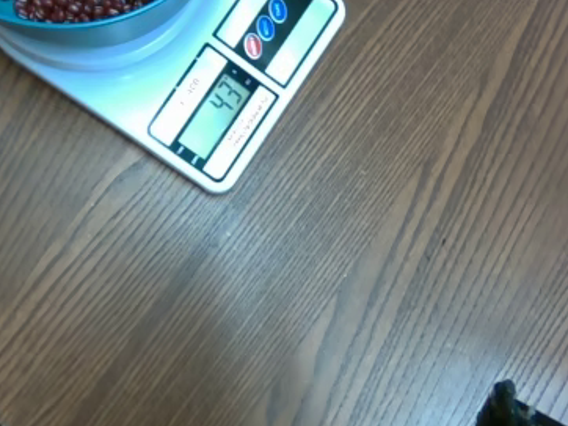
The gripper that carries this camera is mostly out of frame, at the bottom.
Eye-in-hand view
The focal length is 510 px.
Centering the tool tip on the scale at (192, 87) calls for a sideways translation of 29 mm to the left.
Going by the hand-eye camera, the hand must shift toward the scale up.
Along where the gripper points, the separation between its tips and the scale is 248 mm.
